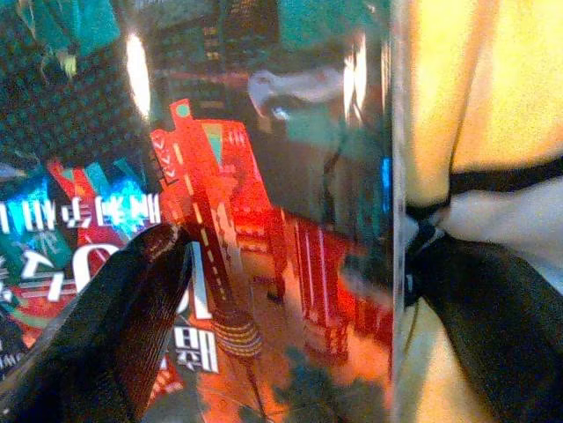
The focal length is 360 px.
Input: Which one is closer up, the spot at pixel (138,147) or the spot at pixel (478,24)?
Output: The spot at pixel (478,24)
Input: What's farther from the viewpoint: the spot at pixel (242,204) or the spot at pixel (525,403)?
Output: The spot at pixel (242,204)
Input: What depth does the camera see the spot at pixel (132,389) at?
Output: 6.7 centimeters
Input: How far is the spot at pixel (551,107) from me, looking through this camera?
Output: 7.3 centimeters
